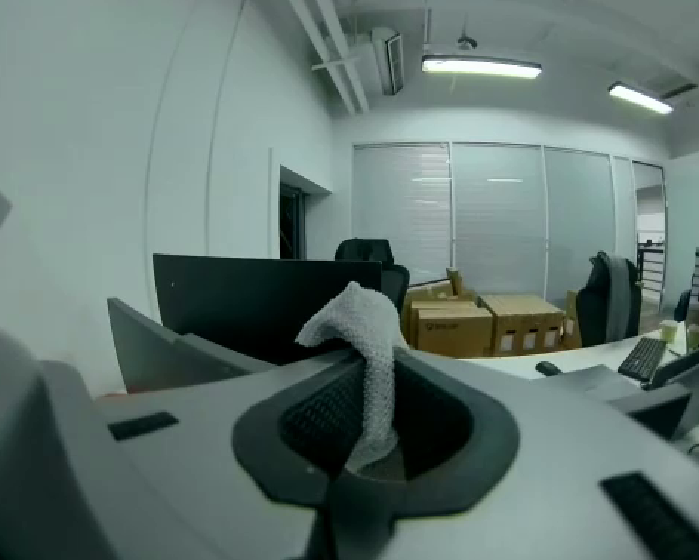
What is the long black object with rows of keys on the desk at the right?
It is a computer keyboard.

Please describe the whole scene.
This is an office with pale walls, desks and black office chairs, seen through a wide, curved view. A white bumpy-textured piece of material hangs over a dark part of the gripper in the foreground. Brown cardboard boxes sit in front of a glass partition at the back.

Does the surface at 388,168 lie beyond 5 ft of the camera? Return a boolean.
true

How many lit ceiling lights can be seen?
Two lights.

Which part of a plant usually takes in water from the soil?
The roots usually take in water from the soil.

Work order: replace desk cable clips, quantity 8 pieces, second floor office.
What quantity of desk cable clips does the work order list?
The work order lists 8 pieces.

